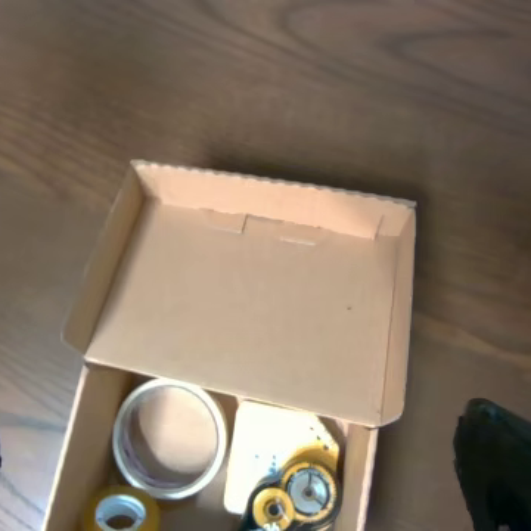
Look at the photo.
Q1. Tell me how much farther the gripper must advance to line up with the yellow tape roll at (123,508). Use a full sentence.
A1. The approach depth from the fingertips to the yellow tape roll at (123,508) is about 16.8 cm.

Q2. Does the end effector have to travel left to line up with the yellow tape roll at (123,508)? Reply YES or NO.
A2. YES.

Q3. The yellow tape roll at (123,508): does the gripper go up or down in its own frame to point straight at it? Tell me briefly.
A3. Go down.

